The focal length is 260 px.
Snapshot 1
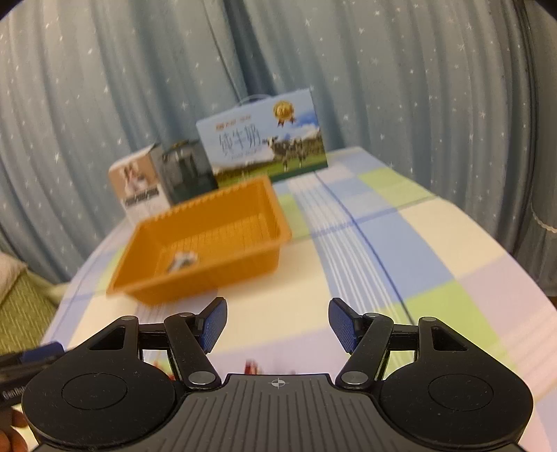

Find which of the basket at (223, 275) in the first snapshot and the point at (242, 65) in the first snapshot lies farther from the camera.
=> The point at (242, 65) in the first snapshot.
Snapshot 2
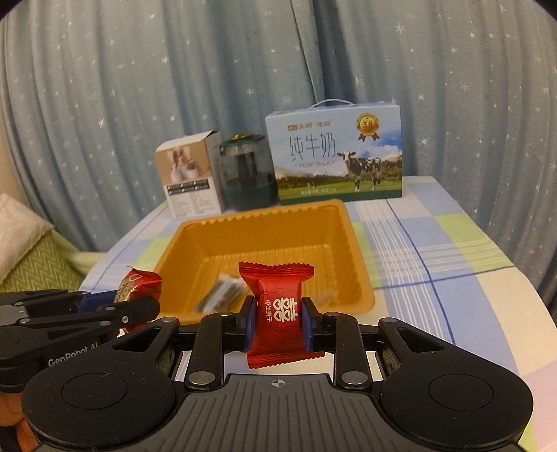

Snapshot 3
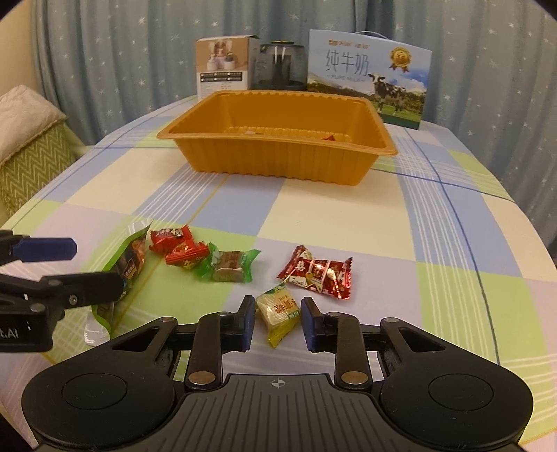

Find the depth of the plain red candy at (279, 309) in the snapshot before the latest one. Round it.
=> 13 cm.
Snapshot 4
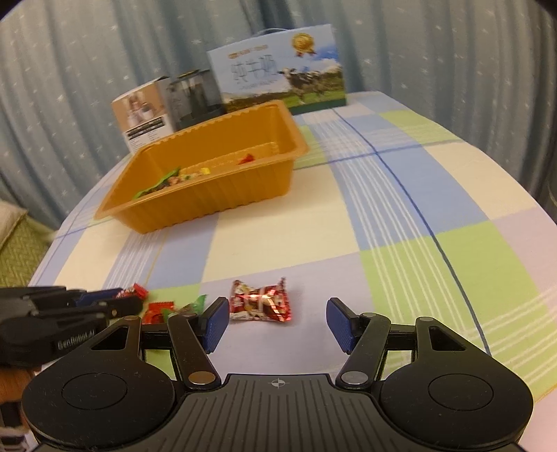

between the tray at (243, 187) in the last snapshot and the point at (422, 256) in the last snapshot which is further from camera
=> The tray at (243, 187) in the last snapshot.
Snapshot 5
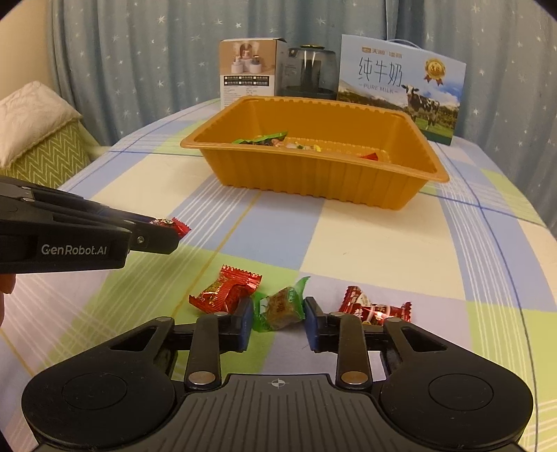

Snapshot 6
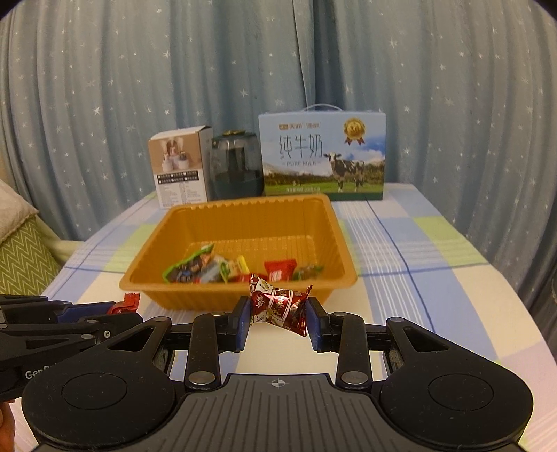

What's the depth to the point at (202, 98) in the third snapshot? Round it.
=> 57 cm.
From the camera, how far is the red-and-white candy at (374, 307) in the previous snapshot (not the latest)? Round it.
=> 16 cm.
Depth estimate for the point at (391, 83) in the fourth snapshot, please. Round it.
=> 65 cm.
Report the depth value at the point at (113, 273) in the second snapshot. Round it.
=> 46 cm.
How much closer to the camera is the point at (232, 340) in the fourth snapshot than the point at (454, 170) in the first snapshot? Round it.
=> 72 cm.
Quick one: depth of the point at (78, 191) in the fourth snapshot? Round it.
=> 91 cm.
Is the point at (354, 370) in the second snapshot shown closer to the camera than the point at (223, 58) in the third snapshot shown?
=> Yes.
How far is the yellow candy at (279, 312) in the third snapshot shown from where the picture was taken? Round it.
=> 14 cm.
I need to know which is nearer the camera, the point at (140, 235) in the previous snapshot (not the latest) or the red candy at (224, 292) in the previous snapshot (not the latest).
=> The point at (140, 235) in the previous snapshot (not the latest).
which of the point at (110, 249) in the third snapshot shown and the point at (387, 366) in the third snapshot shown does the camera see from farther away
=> The point at (110, 249) in the third snapshot shown.
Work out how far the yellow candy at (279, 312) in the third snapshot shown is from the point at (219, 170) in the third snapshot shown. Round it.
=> 23 cm.
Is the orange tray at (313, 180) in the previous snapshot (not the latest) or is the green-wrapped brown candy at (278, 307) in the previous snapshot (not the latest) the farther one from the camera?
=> The orange tray.
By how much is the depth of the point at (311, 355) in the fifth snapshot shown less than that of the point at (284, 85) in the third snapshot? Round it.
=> 37 cm.
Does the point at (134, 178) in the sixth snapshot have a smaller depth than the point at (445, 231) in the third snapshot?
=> No.
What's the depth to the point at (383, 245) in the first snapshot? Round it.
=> 34 cm.
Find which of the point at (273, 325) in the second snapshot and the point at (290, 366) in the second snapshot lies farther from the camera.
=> The point at (290, 366) in the second snapshot.
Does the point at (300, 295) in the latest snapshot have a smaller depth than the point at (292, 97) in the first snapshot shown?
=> Yes.
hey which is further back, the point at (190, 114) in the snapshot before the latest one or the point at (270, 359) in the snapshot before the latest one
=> The point at (190, 114) in the snapshot before the latest one.
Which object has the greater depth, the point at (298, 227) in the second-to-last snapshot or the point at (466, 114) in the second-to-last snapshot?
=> The point at (466, 114) in the second-to-last snapshot.
